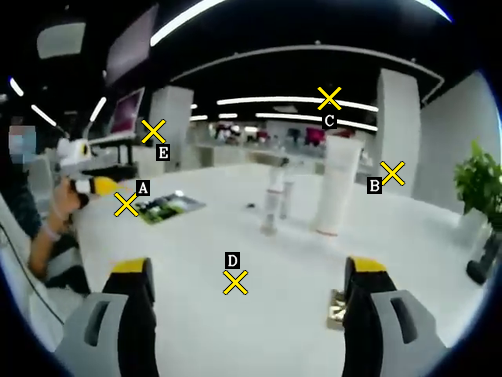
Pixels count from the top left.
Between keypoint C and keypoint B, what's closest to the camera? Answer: Keypoint B.
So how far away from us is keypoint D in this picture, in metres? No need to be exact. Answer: Roughly 0.19 metres.
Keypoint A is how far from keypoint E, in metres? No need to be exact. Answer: Roughly 4.46 metres.
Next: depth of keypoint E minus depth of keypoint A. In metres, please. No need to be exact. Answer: Roughly 3.48 metres.
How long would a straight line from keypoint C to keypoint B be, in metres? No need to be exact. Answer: Roughly 2.87 metres.
